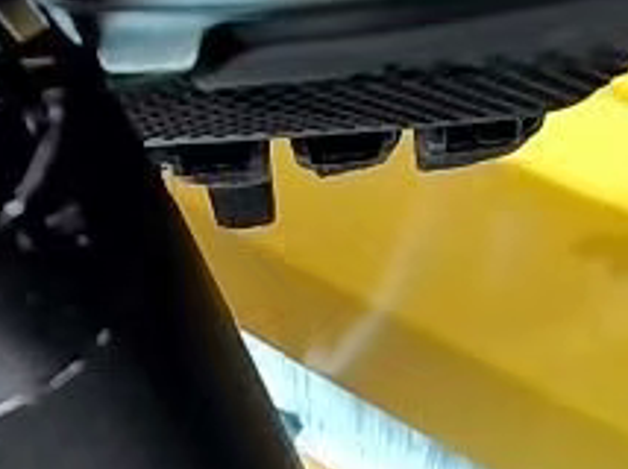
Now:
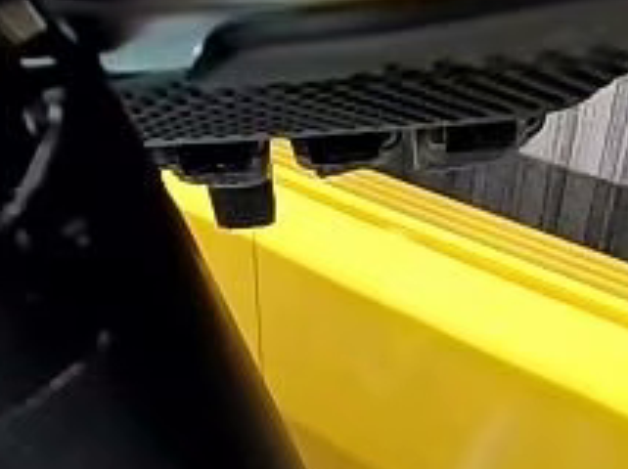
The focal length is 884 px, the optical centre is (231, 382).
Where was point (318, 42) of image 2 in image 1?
on the gripper
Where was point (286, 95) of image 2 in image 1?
on the gripper
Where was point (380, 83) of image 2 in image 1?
on the gripper
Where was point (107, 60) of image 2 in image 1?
on the gripper
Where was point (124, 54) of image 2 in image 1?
on the gripper
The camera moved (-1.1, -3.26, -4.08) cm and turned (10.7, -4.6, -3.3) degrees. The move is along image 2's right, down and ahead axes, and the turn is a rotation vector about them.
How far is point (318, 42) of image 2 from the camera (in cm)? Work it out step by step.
In image 1: it moves with the camera, so can't triangulate
Depth ≈ 5.8 cm
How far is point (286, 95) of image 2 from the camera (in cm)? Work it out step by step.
In image 1: it moves with the camera, so can't triangulate
Depth ≈ 8.0 cm
